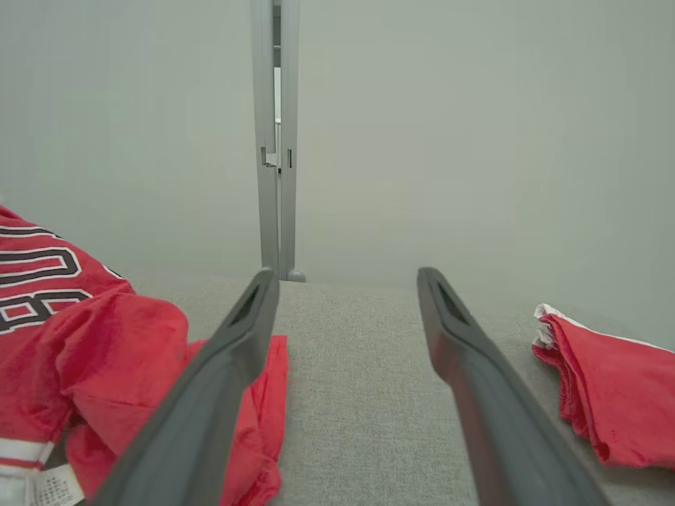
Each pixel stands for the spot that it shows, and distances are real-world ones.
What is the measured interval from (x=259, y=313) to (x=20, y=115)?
3.038 ft

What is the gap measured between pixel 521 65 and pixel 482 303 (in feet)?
1.56

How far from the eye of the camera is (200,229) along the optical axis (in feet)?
2.48

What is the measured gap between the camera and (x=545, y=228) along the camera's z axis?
695 mm

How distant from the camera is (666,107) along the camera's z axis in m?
0.59

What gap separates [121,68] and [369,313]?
0.66 metres

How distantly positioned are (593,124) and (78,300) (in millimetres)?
792

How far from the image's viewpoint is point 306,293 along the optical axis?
43.8 cm

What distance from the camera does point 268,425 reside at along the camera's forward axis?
23.7 cm

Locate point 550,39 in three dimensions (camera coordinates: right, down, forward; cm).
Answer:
(36.0, -36.0, 57.0)

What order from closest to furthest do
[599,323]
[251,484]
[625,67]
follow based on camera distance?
[251,484], [599,323], [625,67]

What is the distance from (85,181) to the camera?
734 mm

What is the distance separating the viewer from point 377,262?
0.75 metres

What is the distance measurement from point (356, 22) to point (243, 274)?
54.9cm

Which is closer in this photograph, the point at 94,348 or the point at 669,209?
the point at 94,348

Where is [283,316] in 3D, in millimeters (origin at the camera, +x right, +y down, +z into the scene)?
(-59, 70, 378)

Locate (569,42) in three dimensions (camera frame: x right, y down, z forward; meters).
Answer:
(0.391, -0.356, 0.569)

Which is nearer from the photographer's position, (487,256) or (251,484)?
(251,484)

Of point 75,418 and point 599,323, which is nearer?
point 75,418

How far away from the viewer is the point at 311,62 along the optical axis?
61.2cm

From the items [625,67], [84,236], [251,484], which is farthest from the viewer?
[84,236]

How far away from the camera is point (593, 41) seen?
22.24 inches

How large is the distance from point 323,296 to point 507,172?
0.46 meters
